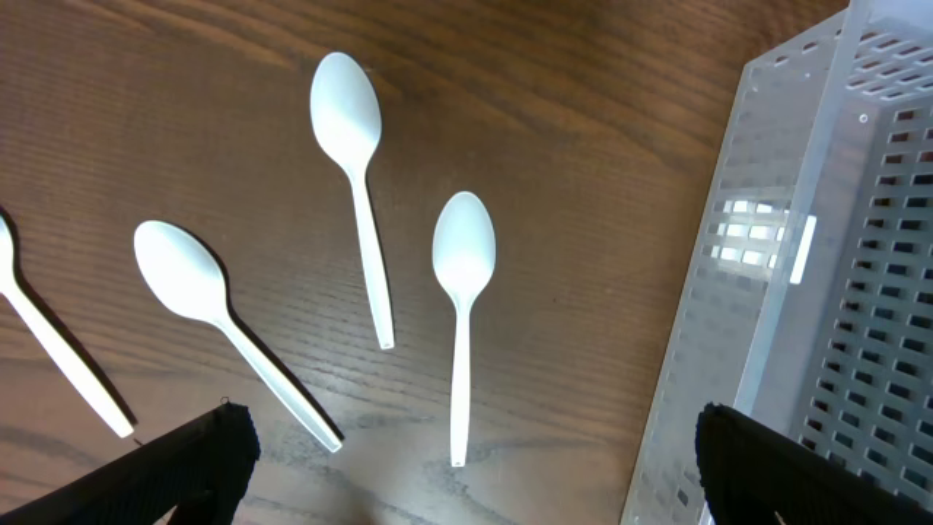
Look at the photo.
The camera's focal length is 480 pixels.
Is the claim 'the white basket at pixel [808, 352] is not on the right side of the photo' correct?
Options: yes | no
no
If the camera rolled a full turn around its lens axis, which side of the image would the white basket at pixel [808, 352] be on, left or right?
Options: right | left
right
